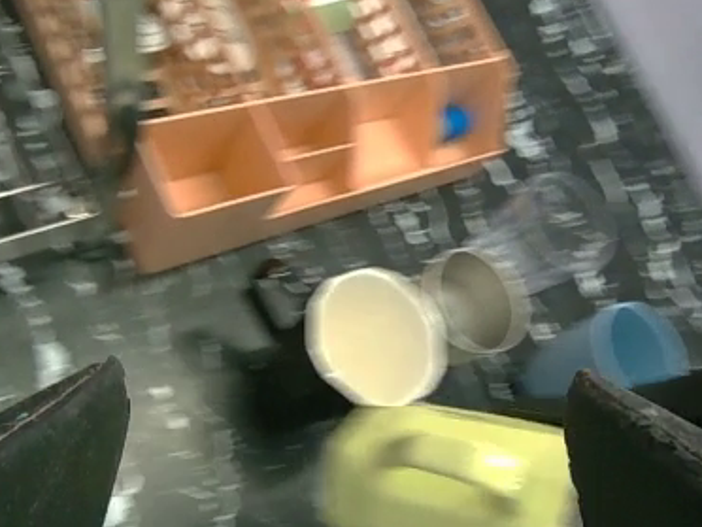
[INFO] distance camera to the brown metallic cup at pixel (478, 299): 55.5cm
[INFO] the brown metallic cup at pixel (478, 299) distance from the blue cup at pixel (610, 352): 11.8cm
[INFO] distant one of the surface at (348, 227), the surface at (108, 138): the surface at (348, 227)
